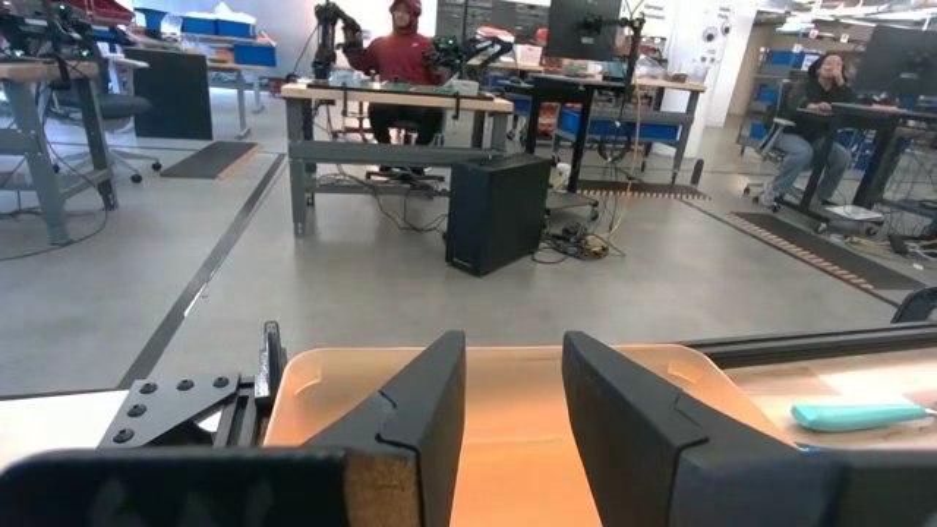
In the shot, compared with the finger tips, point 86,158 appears higher.
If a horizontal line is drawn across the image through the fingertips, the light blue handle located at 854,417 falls below it.
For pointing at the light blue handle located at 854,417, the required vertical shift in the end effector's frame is down.
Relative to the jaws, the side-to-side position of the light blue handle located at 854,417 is 0.27 m right.
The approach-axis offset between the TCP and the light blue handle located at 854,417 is 0.19 m.
